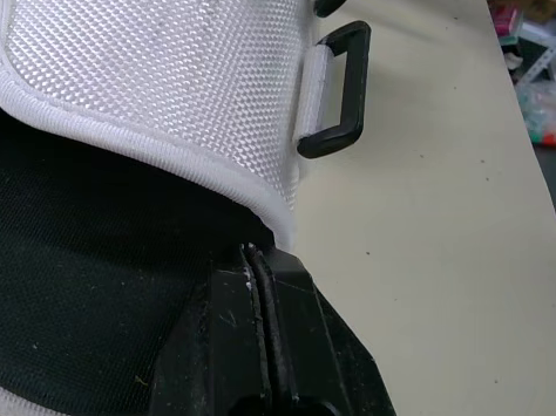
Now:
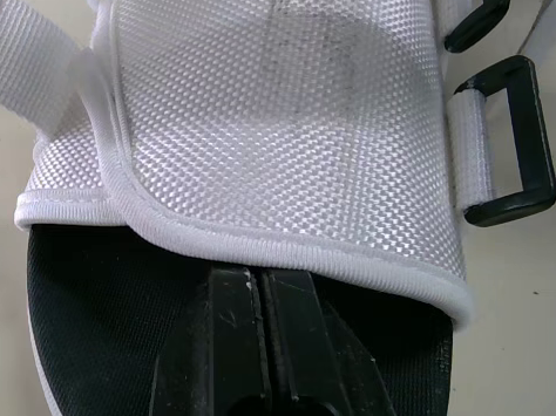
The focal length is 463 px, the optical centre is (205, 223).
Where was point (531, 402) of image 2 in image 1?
hidden
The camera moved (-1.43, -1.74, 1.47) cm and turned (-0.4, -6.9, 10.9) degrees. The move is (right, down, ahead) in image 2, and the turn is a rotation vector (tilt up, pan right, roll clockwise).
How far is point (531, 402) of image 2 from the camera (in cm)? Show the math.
In image 1: hidden, so can't triangulate
Depth by eye ≈ 10.6 cm
